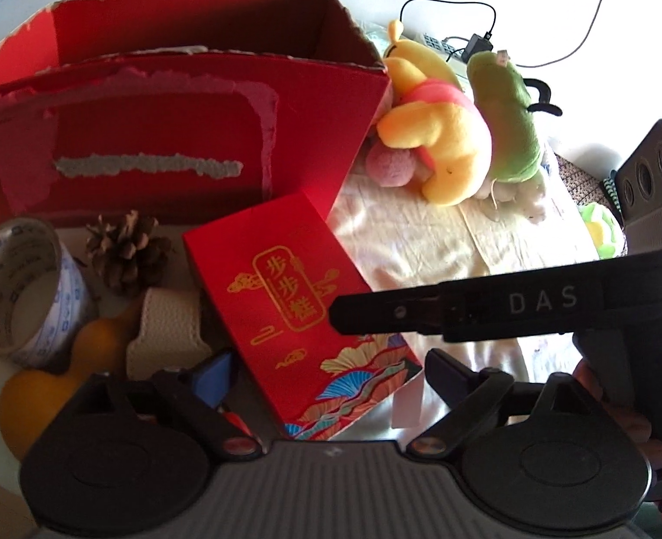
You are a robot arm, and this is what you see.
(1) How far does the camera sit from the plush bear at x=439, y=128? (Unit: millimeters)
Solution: Roughly 205 mm.
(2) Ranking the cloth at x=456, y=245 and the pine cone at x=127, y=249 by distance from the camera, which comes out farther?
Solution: It's the cloth.
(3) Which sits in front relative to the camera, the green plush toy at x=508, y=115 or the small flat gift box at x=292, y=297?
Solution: The small flat gift box is nearer.
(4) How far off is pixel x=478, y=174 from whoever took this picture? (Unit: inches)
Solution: Approximately 9.4 in.
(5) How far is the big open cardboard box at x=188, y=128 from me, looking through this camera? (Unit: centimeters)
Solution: The depth is 13.3 cm.
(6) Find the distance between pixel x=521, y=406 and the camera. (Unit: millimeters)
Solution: Maybe 80 mm.
